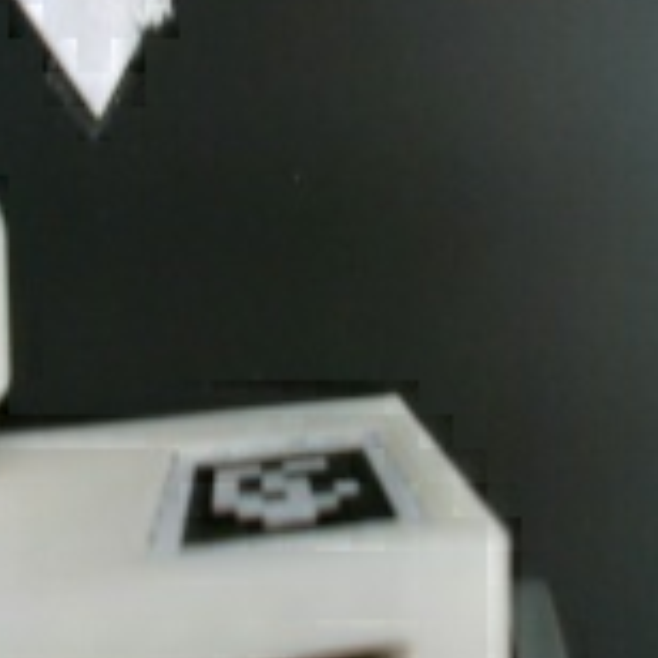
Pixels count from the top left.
Question: How far is the spot at pixel x=429, y=390 from me, looking through this camera? (in millimeters)
Answer: 105

Question: depth of the spot at pixel x=309, y=343
(in millimeters)
Answer: 102

Question: Is the spot at pixel x=587, y=237 less than 200 mm away from where the picture was taken? True or false?
Answer: true

Question: Checking: how far is the spot at pixel x=267, y=185 from my camera right now? (in millimeters)
Answer: 100

Question: How far does the spot at pixel x=322, y=258 lie from the point of view of this shot? (in millimeters)
Answer: 102

